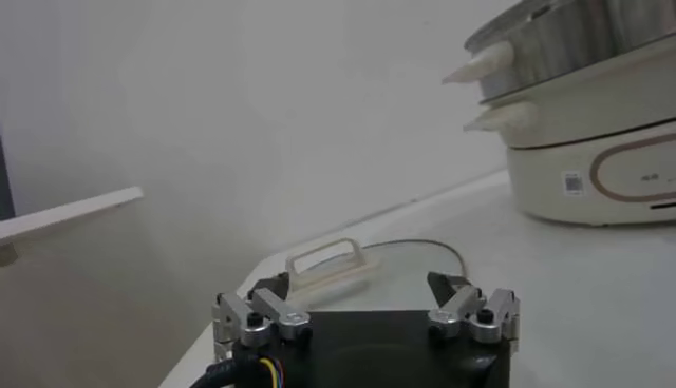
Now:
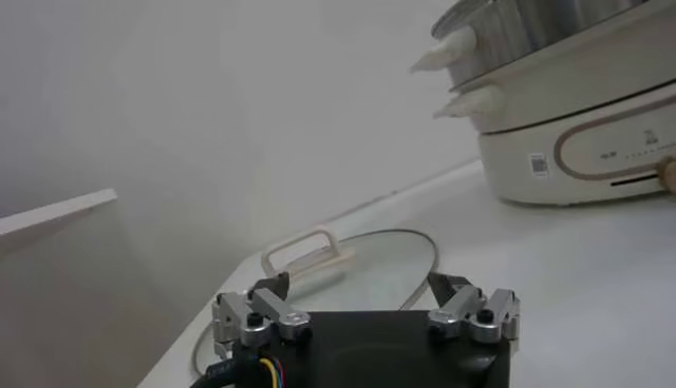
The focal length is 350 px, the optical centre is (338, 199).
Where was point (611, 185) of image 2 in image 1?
[650, 207]
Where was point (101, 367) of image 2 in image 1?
[117, 361]
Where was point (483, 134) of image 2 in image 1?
[512, 148]
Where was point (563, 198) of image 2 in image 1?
[597, 218]
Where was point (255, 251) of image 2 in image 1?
[271, 254]
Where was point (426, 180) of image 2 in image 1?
[446, 190]
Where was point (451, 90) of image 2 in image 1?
[482, 102]
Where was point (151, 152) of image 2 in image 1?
[175, 152]
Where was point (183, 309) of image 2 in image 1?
[199, 308]
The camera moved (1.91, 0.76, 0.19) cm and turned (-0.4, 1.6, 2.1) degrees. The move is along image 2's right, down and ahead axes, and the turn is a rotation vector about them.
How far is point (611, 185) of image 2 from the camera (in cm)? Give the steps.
Match in image 1: (650, 207)
Lens distortion: small
Corrected for the turn = (650, 207) rotated by (0.4, -1.6, -2.1) degrees = (633, 193)
Parallax in x = 633 - 611 = 22 px
Pixels from centre = 633 - 338 = 295 px
Depth = (focal length * move right - pixels from centre * move ahead) / parallax = (350 * 1.91 - 295 * 0.19) / 22 = (668.5 - 56.05) / 22 = 612.45 / 22 = 27.8 cm
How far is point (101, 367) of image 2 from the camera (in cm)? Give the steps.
Match in image 1: (117, 361)
Lens distortion: small
Corrected for the turn = (117, 361) rotated by (0.4, -1.6, -2.1) degrees = (110, 369)
Parallax in x = 110 - 101 = 9 px, too small to triangulate
Depth by eye ~ 79.7 cm
